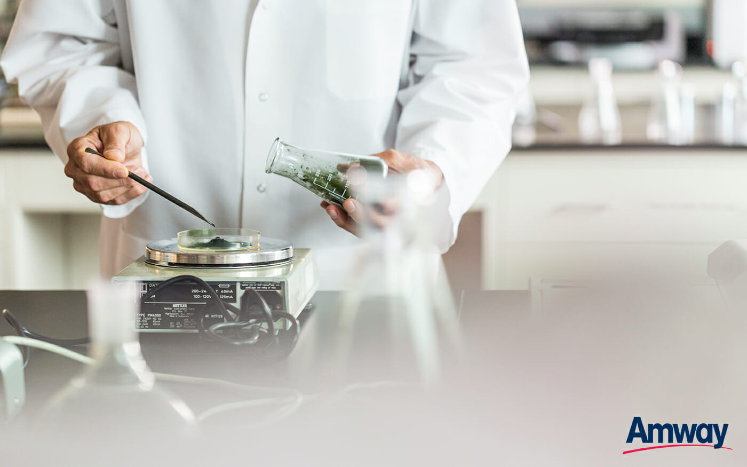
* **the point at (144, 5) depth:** 4.6 feet
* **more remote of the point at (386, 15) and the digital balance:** the point at (386, 15)
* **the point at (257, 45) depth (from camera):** 4.6 feet
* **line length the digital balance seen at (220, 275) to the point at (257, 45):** 1.4 feet
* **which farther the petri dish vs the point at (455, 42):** the point at (455, 42)
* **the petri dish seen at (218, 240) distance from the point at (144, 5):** 1.4 feet
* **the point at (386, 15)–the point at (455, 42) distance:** 0.3 feet
